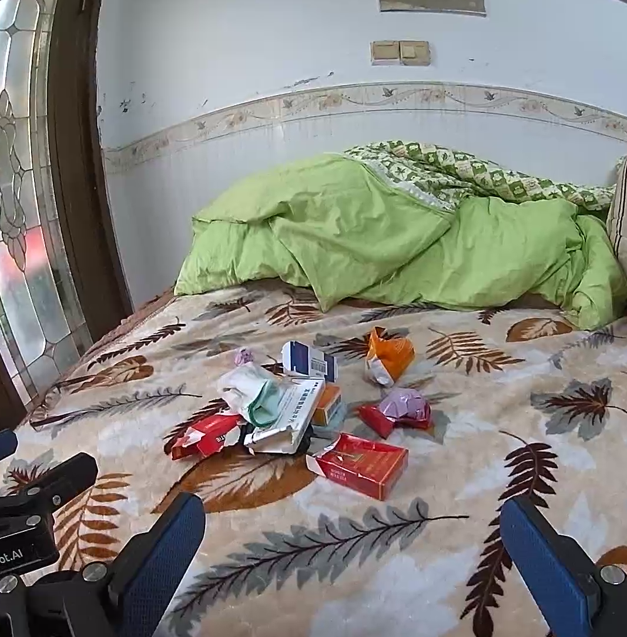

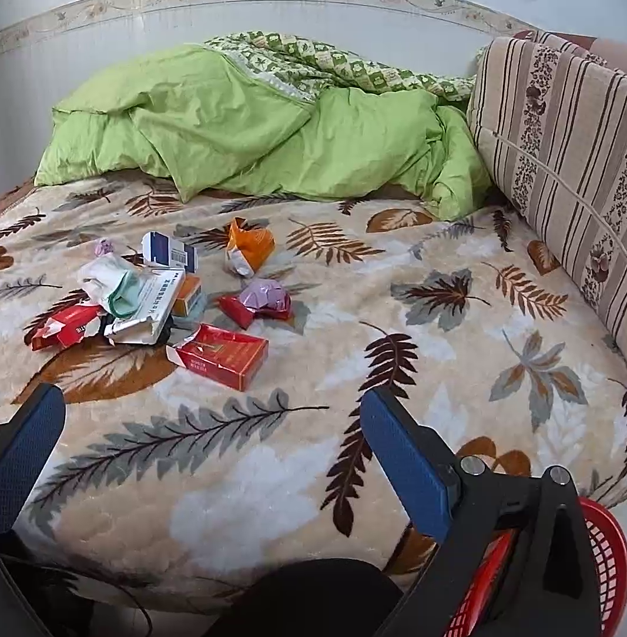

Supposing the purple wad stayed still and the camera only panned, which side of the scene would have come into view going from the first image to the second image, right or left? right
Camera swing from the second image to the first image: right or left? left
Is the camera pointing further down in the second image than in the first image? yes
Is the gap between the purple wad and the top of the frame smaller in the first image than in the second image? no
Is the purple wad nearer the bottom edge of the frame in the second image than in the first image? no
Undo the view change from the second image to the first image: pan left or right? right
